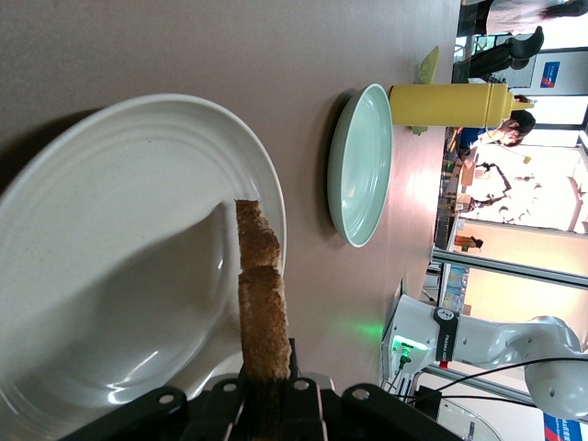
closer to camera: the spot at (275, 271) or the spot at (199, 61)? Answer: The spot at (275, 271).
Is the spot at (2, 336) more remote from the camera than the spot at (169, 118)? Answer: Nope.
How far away does the spot at (359, 227) sit from the point where this was shot? Give it in cm. Round it. Answer: 50 cm.
